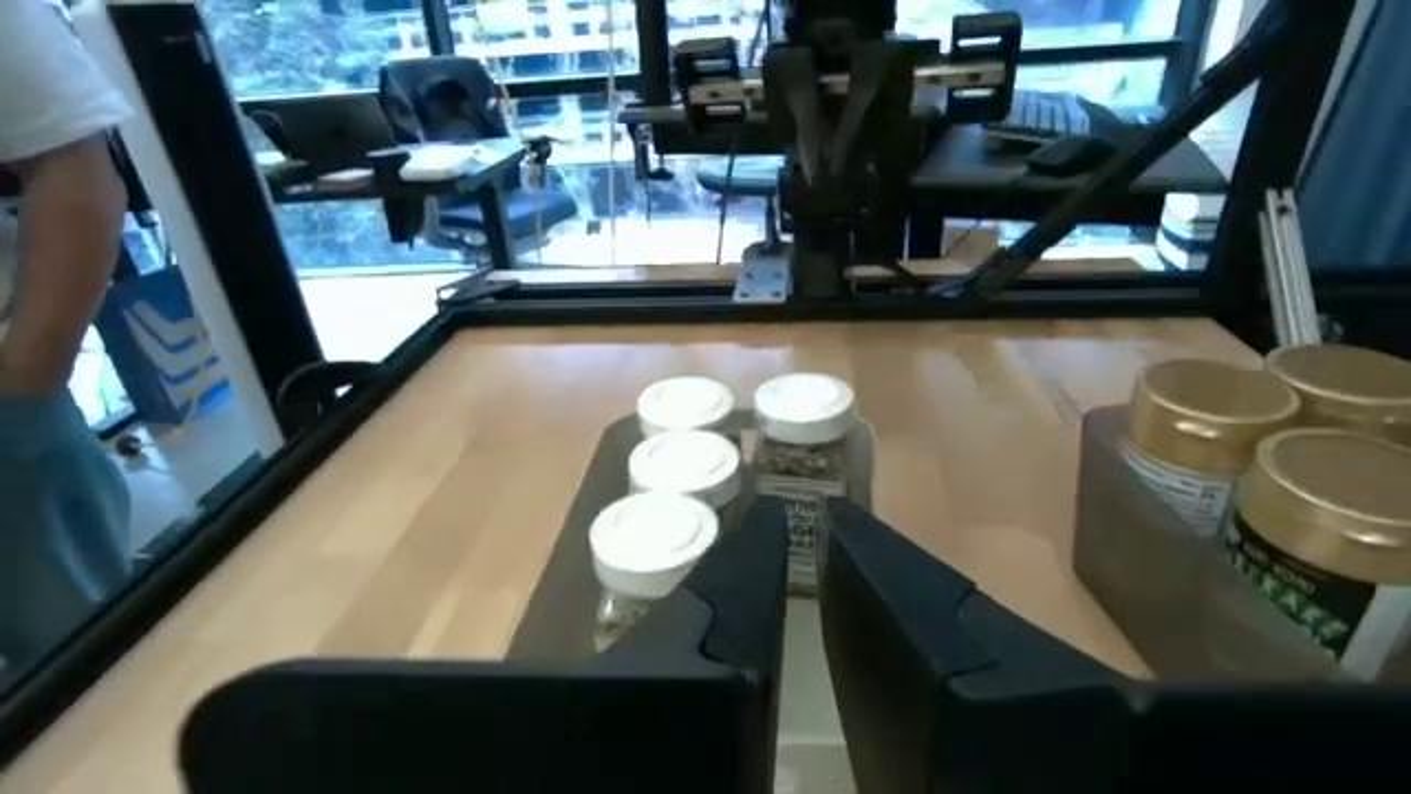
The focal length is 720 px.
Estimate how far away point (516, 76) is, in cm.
317.4
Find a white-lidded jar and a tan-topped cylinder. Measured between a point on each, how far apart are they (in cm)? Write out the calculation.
White-lidded jar: pixel (684, 462), depth: about 28.5 cm
Tan-topped cylinder: pixel (1315, 537), depth: about 23.3 cm
Gap in the image plane: about 21.1 cm
Depth gap = 28.5 - 23.3 = 5.2 cm
Total distance = sqrt(gap in the image plane^2 + depth gap^2) = sqrt(21.1^2 + 5.2^2) = 21.7 cm
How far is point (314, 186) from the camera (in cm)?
189.1
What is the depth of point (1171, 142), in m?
0.570
